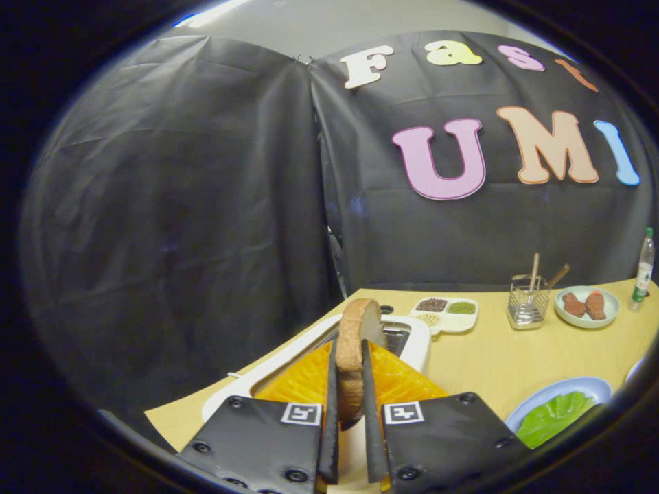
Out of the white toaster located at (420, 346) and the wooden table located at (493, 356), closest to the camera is the white toaster.
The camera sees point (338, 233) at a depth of 90.3 cm.
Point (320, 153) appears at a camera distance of 88.6 cm.
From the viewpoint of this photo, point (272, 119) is 68.1 cm away.
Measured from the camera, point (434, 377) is 26.6 cm away.
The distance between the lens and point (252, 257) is 60.2 cm.
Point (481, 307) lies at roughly 45.0 cm from the camera.
